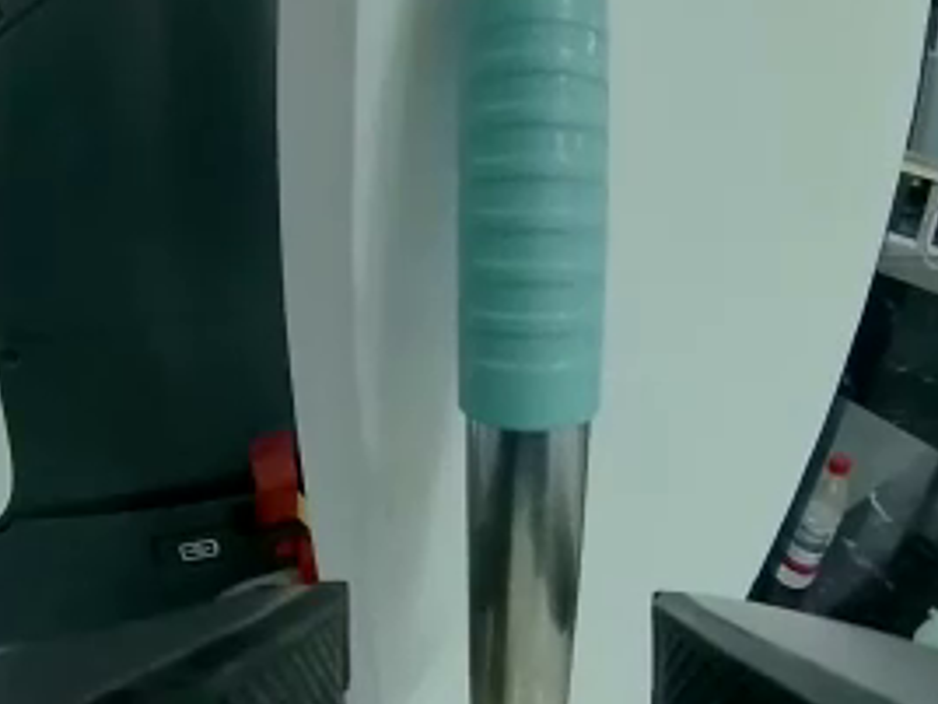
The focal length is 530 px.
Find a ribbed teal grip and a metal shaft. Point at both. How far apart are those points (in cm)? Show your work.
Ribbed teal grip: pixel (537, 71), depth ≈ 6.3 cm
Metal shaft: pixel (526, 474), depth ≈ 7.5 cm
Difference across the image ≈ 5.4 cm
Depth difference = 7.5 - 6.3 = 1.2 cm
Total distance = sqrt(difference across the image^2 + depth difference^2) = sqrt(5.4^2 + 1.2^2) = 5.5 cm
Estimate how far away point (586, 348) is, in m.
0.073
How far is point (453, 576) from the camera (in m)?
0.124
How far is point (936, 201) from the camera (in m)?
1.847
